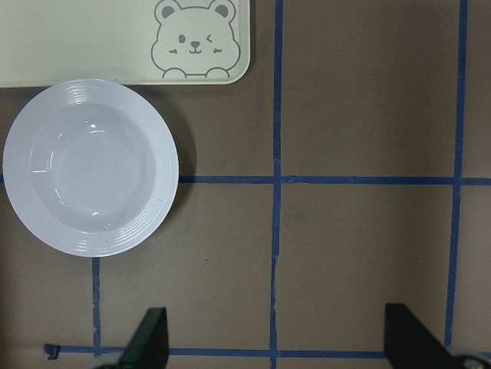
**how far from the round plate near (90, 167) are the gripper tips right now**
392mm

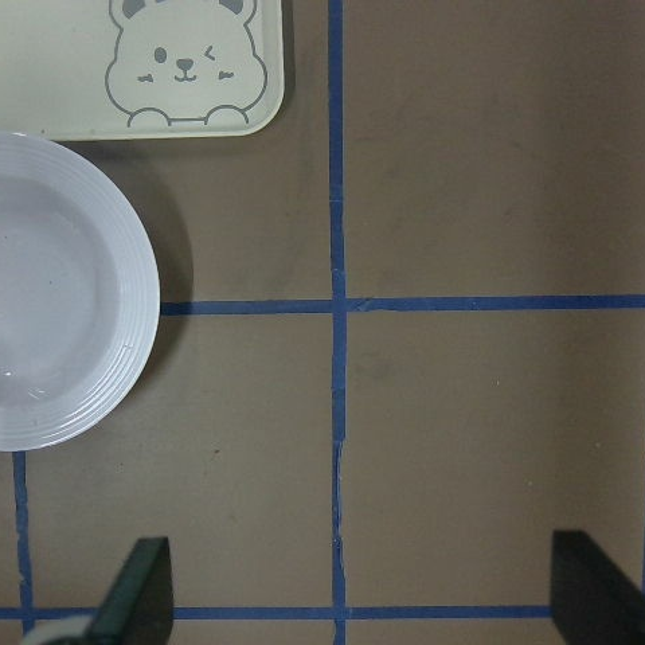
**how far from the round plate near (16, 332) are the gripper tips right now**
386mm

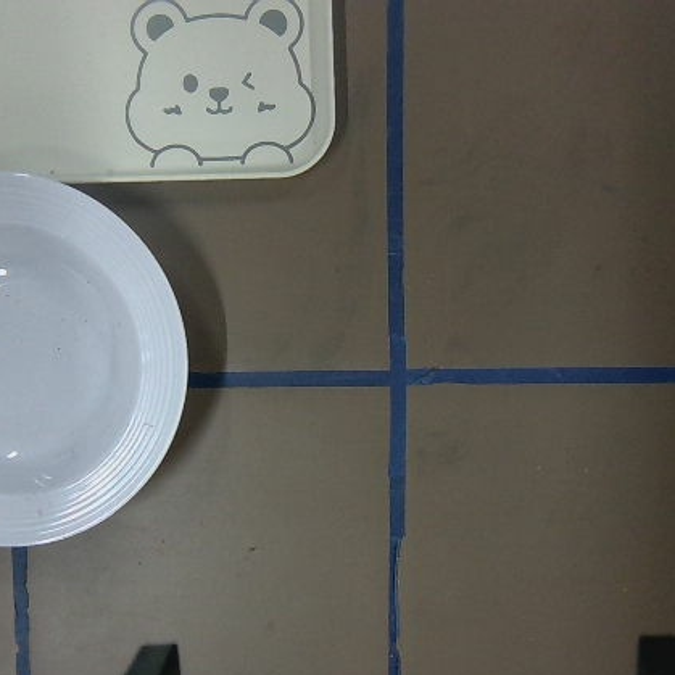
**how far from the round plate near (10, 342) are the gripper tips right now**
394mm

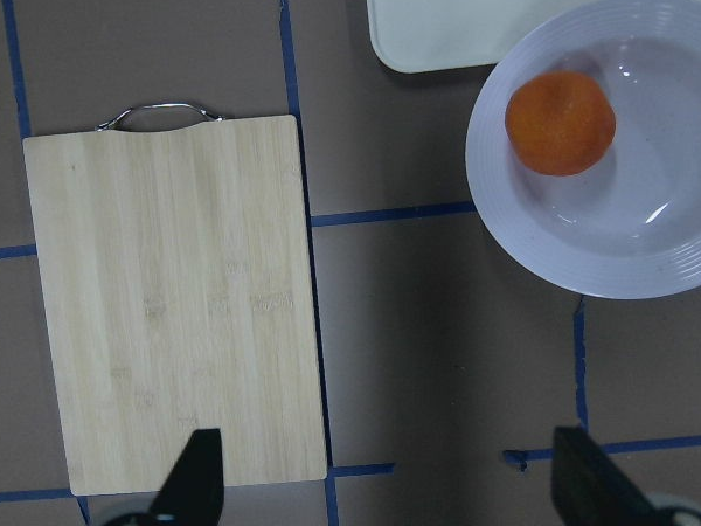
**how far from the orange are the gripper tips right now**
330mm

